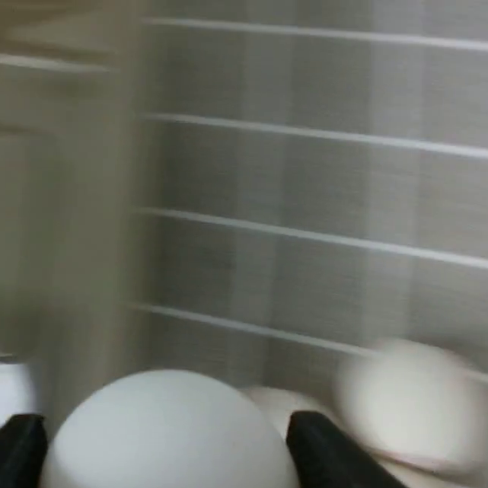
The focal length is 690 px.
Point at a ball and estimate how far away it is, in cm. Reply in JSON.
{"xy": [169, 470], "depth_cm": 8.9}
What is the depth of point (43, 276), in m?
0.290
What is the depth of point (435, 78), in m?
0.260
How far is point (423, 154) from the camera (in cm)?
25.8
